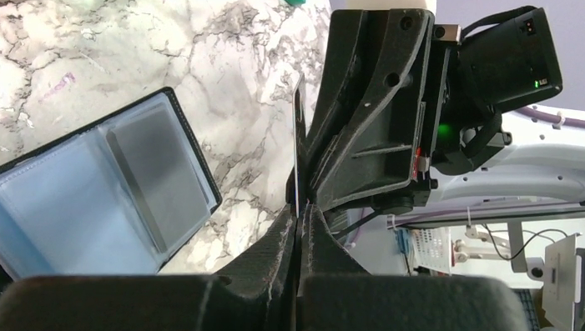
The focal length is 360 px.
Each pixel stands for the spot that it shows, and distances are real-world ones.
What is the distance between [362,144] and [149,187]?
14.1cm

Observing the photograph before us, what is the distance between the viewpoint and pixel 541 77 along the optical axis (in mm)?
227

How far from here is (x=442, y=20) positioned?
633 mm

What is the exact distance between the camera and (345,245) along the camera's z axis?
0.561m

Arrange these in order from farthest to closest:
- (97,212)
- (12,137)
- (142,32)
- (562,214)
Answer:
1. (562,214)
2. (142,32)
3. (97,212)
4. (12,137)

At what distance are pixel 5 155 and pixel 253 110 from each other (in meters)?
0.230

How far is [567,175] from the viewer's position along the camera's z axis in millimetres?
384

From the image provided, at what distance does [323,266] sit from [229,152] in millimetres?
267

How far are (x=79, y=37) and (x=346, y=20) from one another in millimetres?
158

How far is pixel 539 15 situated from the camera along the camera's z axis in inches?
8.66

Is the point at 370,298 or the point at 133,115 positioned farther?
the point at 133,115

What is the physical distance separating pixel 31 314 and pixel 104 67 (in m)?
0.234

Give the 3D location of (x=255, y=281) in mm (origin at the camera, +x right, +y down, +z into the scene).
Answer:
(-7, 24, 74)

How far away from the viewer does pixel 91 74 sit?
226mm

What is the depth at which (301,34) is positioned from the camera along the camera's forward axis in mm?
522

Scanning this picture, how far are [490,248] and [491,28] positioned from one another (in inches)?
51.15

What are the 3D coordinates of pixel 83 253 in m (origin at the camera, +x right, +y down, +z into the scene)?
(-0.108, 0.046, 0.195)

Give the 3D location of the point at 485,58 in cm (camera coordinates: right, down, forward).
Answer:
(13.7, -7.6, 24.5)

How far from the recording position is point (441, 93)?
0.213 metres

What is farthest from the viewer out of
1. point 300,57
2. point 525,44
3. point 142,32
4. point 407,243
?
point 407,243

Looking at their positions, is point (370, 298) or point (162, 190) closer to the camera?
point (370, 298)

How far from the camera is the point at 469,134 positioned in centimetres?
31.3

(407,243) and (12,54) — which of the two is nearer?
(12,54)
